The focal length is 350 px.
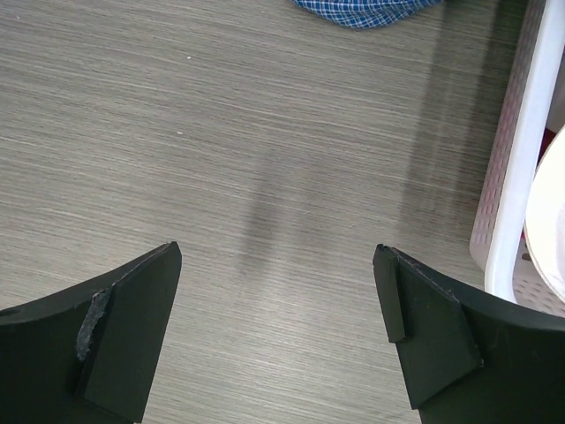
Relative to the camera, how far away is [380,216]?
282 millimetres

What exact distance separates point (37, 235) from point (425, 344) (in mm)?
317

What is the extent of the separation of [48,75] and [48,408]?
313 millimetres

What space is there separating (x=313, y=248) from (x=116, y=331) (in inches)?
7.97

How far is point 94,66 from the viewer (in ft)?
0.959

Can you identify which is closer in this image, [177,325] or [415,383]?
[415,383]

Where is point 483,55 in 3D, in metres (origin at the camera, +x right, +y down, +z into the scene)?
(0.163, -0.128, 0.280)

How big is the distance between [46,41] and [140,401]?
31.9 centimetres

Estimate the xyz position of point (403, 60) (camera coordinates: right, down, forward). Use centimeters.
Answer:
(9.8, -12.4, 28.2)

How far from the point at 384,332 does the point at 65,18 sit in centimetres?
37.7

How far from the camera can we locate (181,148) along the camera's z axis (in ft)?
0.947

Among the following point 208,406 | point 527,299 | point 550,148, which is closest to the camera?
point 550,148

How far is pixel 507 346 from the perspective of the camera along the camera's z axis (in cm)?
6.4

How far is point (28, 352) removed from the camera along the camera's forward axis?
6.2 cm

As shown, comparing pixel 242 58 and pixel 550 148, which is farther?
pixel 242 58

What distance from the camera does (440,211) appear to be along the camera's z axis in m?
0.280

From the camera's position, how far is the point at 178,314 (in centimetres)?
28.8

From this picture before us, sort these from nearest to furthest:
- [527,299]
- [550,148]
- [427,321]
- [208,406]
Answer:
[427,321] → [550,148] → [527,299] → [208,406]

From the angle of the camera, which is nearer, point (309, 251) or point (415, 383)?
point (415, 383)

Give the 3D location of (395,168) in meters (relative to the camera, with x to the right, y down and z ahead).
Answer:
(0.091, -0.035, 0.282)

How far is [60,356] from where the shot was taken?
2.79 inches

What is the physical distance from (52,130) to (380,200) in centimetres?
28.4

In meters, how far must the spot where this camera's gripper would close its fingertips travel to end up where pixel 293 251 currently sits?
0.136

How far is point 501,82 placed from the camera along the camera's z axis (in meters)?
0.279

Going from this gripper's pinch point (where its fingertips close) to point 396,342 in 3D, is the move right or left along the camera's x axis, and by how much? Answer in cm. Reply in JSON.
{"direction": "right", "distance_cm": 4.4}

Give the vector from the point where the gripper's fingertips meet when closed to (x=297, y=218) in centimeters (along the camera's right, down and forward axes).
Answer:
(1.4, -1.2, 13.5)

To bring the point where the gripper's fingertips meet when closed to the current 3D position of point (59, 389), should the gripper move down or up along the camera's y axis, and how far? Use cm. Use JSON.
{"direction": "down", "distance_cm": 1.9}
